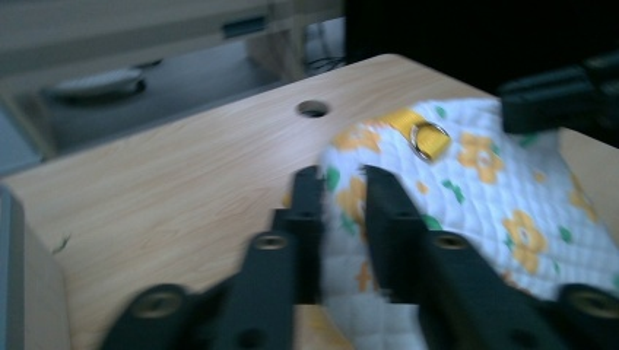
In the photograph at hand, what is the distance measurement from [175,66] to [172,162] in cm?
171.5

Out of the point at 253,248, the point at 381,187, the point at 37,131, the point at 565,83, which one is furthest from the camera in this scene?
the point at 37,131

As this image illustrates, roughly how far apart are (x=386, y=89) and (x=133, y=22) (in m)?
1.041

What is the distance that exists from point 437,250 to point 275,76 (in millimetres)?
1781

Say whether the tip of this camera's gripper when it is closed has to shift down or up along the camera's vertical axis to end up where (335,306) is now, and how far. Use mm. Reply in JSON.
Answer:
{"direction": "down", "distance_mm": 38}

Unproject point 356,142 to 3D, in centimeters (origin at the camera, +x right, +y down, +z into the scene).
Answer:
(2.4, -1.6, 15.3)

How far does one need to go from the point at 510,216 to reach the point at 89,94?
183.3 cm

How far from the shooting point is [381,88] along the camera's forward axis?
50.5 centimetres

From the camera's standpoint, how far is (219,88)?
1646 millimetres

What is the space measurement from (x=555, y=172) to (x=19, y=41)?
4.475ft

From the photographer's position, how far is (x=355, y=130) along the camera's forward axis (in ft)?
0.539

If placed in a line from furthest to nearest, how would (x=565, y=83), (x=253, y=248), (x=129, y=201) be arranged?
(x=129, y=201) → (x=565, y=83) → (x=253, y=248)

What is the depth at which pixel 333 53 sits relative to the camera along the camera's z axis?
179.7 cm

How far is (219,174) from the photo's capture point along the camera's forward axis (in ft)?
1.159

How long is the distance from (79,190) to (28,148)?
1.086 m

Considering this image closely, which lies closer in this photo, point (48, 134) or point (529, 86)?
point (529, 86)

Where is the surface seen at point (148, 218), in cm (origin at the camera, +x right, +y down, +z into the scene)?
(-15.5, 4.2, 30.6)

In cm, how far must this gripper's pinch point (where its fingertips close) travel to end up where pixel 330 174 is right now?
2.1

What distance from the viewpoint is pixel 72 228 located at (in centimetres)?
29.6

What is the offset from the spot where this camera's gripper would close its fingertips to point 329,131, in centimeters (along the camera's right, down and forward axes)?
(1.7, -6.2, 30.1)

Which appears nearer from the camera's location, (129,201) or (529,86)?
(529,86)

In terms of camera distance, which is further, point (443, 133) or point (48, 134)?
point (48, 134)

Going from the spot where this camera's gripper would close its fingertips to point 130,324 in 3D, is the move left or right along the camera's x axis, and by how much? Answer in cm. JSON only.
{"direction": "left", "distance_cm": 4.1}

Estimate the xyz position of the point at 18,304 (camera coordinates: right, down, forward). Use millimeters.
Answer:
(-152, 68, 165)

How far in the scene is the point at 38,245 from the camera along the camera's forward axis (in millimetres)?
227

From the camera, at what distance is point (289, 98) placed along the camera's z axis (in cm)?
48.1

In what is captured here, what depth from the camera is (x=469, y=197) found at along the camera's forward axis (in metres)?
0.156
